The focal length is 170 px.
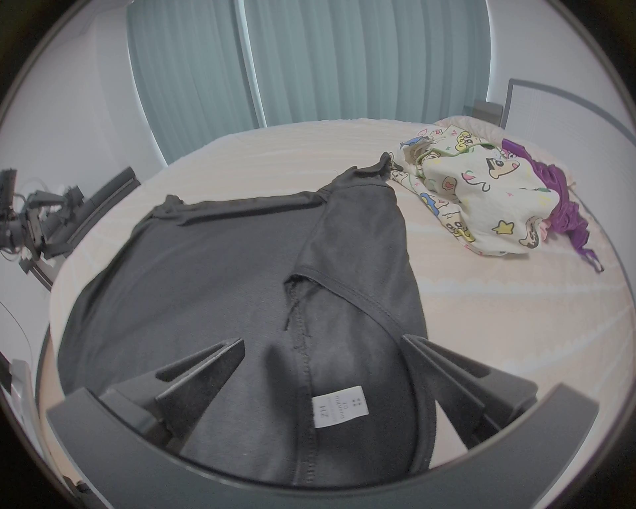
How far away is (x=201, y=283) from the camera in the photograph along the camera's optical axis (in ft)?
0.52

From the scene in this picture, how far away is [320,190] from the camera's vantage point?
226 millimetres

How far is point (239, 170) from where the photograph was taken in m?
0.38

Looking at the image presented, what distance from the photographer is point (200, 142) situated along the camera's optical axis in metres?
1.40

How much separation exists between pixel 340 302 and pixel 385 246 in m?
0.07

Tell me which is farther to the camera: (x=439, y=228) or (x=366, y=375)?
(x=439, y=228)

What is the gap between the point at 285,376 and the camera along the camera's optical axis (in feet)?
0.33

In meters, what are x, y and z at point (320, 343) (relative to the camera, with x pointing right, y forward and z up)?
(0.002, 0.112, -0.062)

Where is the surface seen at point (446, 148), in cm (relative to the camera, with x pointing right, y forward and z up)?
(19.3, 19.2, 15.9)

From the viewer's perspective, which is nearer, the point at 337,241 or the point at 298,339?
the point at 298,339

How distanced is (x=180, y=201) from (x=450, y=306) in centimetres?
45.9

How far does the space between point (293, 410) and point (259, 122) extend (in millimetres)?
1742

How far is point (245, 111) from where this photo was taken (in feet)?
3.76

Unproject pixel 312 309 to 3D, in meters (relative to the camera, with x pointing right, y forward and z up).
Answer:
(-0.003, 0.131, -0.042)

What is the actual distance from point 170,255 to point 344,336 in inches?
9.51

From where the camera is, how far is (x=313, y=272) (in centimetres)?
15.0

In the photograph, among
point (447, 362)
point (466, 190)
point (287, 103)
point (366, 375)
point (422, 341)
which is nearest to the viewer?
point (447, 362)

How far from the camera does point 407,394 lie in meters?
0.08

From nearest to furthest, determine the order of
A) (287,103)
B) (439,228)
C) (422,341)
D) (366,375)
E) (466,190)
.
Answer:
(422,341) → (366,375) → (466,190) → (439,228) → (287,103)

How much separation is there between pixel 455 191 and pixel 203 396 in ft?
0.90

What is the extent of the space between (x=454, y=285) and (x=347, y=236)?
0.11 metres

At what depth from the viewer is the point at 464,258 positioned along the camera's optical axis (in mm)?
146

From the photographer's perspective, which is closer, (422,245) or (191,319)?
(191,319)
